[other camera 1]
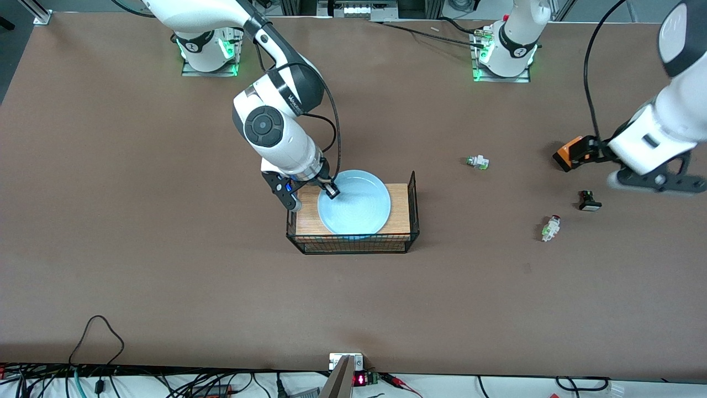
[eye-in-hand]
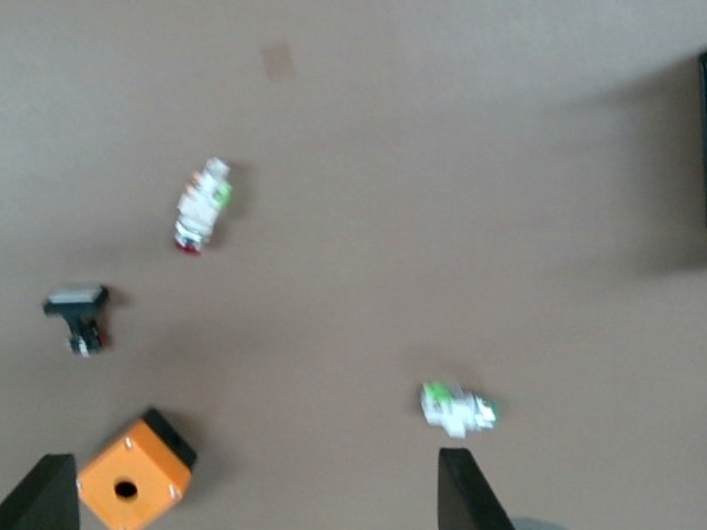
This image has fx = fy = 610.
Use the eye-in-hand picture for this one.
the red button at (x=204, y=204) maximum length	3 in
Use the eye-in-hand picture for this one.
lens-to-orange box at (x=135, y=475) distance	21 in
